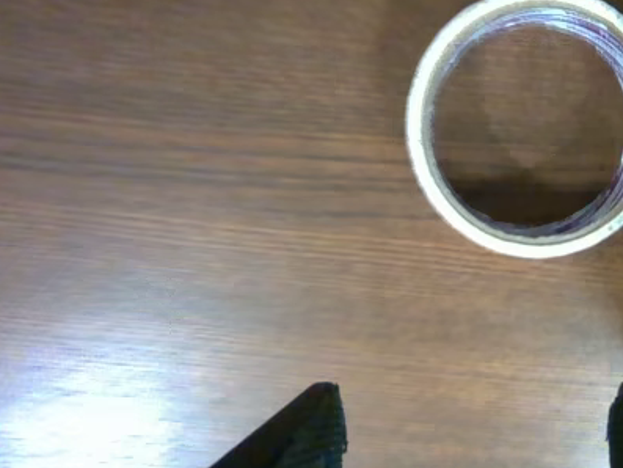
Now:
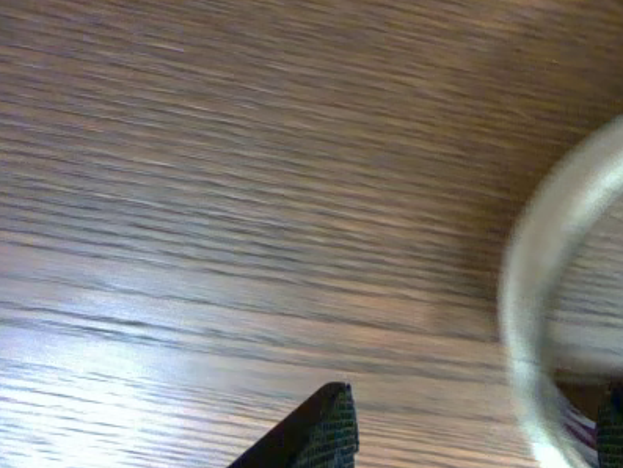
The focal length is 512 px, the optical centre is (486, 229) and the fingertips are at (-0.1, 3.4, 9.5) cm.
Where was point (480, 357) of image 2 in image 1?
[404, 174]
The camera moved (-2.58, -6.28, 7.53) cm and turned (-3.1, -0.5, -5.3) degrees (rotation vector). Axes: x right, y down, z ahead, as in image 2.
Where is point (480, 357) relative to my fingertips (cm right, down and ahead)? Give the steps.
Match in image 1: (404, 174)
Lens distortion: small
Without the rotation = (404, 174) rotated by (3.1, 0.5, 5.3) degrees = (415, 139)
Shift in y = 139 - 357 = -218 px
Pixels from centre = 139 - 229 = -90 px
Depth = (focal length · move down - pixels from centre · move ahead) / shift = (512 · (-6.28) - (-90) · 7.53) / (-218) = (-3215.36 - (-677.7)) / (-218) = -2537.66 / (-218) = 11.6 cm
Right of the camera = (x - centre x) · depth / focal length = (480 - 486) · 11.6 / 512 = -0.1 cm
Down from the camera = (y - centre y) · depth / focal length = (357 - 229) · 11.6 / 512 = 2.9 cm
From the fingertips = (right, down, depth) - fingertips = (-0.1, 2.9, 11.6) - (-0.1, 3.4, 9.5) = (0.0, -0.5, 2.1) cm
Would the fingertips close on that exact spot? no
